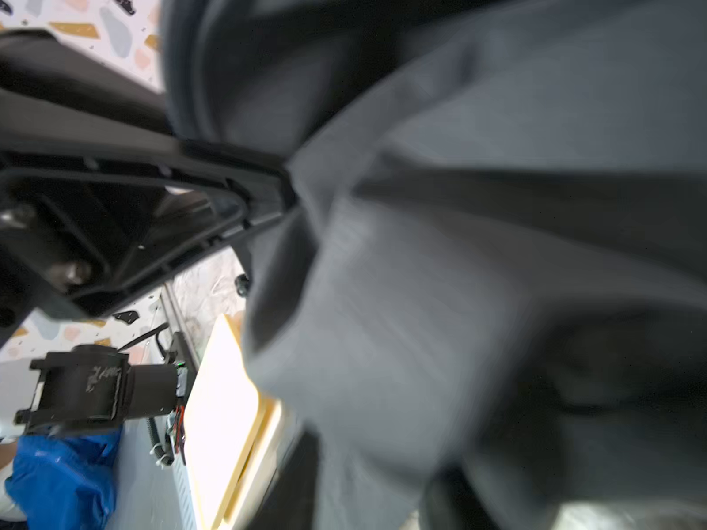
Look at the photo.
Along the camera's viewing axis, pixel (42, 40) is 9.3 cm out.
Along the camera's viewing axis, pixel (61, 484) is 60.2 cm out.
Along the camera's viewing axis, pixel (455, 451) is 6.0 cm out.
